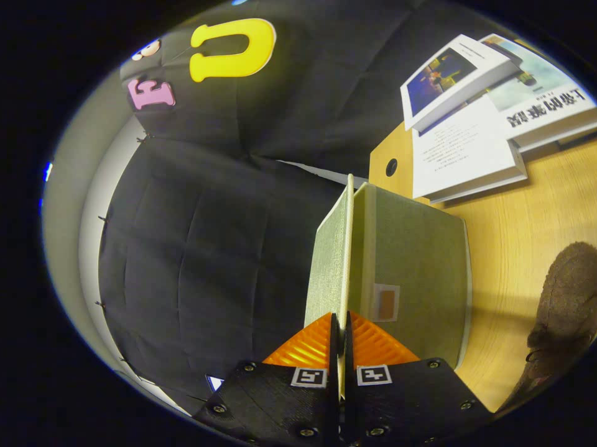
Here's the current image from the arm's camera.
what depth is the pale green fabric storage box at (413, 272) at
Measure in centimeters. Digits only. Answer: 18
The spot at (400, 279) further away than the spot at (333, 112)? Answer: no
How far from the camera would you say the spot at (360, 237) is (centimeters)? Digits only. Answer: 19
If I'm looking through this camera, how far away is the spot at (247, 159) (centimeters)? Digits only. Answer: 93
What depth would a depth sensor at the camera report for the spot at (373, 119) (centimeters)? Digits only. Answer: 53
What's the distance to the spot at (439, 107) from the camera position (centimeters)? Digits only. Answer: 18
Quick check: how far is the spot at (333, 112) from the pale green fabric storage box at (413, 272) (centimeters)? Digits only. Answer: 61
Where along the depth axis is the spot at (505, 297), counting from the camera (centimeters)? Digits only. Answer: 12
